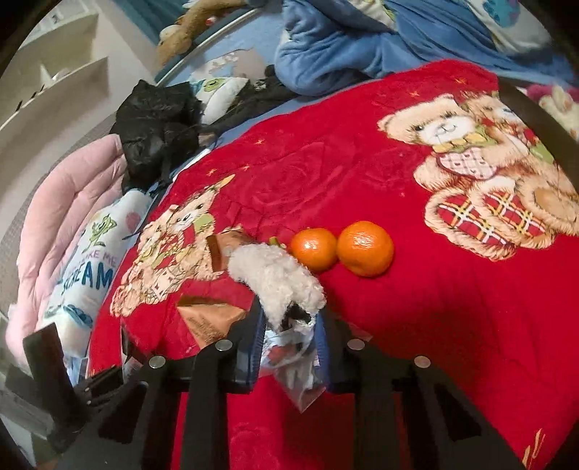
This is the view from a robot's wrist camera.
Operator: Depth check: which is nearer the camera, the spot at pixel <292, 316> or the spot at pixel <410, 241>?
Robot: spot at pixel <292, 316>
Operator: The spot at pixel <270, 349> or the spot at pixel <348, 86>, which one's closer?
Robot: spot at pixel <270, 349>
Operator: Estimate the camera's range to the spot at pixel <316, 111>. (in cm) Leave out the unit.
Robot: 40.1
Operator: What distance is the spot at pixel <202, 264> from the camera at? (in cm) Leave out the unit.
Robot: 26.1
Operator: Where along the depth axis is the spot at pixel <377, 329>, counting from the camera? (in cm) Leave out the unit.
Robot: 12.0
Operator: how far the spot at pixel <348, 86> from the spot at pixel <270, 349>
(in cm) Leave out the unit.
Robot: 64.3
Operator: Straight-line distance, the spot at pixel <377, 329> to the spot at pixel <410, 241>? (in cm) Leave out the unit.
Robot: 6.7
Operator: Length of the straight line joining the spot at pixel <292, 316> and the spot at pixel <202, 264>? (in cm) Leave out the unit.
Robot: 18.1
